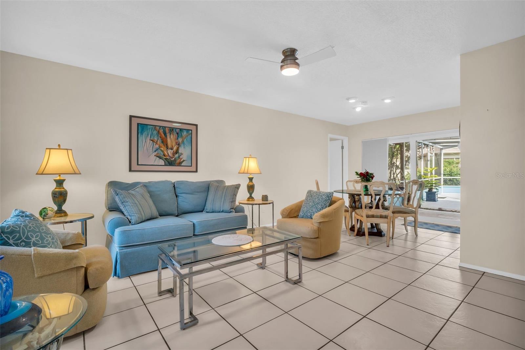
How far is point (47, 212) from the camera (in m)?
2.63
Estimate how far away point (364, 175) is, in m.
4.41
